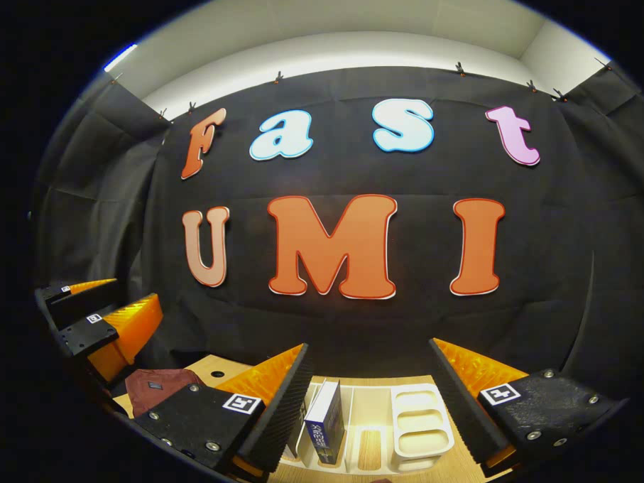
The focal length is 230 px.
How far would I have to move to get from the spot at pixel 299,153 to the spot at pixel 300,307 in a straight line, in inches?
Around 20.7 inches.
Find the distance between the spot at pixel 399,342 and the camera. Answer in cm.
Estimated at 58.8 centimetres.
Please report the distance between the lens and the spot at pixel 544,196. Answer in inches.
Close to 16.8 inches.
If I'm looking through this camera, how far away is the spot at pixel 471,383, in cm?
Depth: 6.7 centimetres.
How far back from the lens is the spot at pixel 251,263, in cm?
Its depth is about 67.5 centimetres.
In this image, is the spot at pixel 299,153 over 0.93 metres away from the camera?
No.
